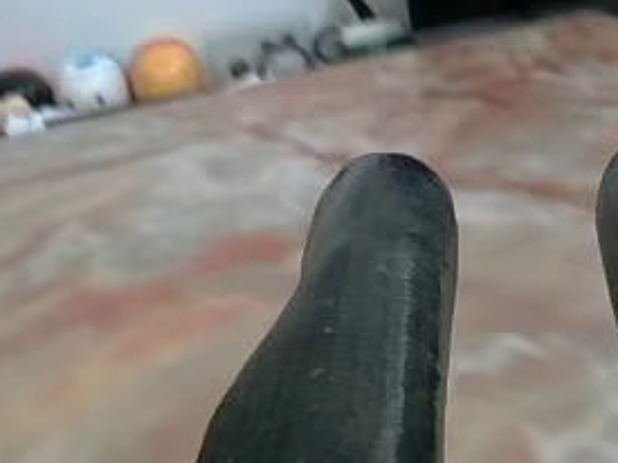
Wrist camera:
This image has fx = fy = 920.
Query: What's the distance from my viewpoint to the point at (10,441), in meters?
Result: Approximately 0.416m.
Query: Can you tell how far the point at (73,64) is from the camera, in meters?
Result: That's 1.357m.
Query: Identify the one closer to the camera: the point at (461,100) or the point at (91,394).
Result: That would be the point at (91,394).
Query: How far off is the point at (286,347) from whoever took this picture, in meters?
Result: Maybe 0.072m.
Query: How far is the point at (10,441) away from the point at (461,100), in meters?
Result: Around 0.436m.
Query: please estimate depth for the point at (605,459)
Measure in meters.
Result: It's 0.318m away.
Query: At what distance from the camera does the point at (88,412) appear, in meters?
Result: The point at (88,412) sits about 0.422m away.
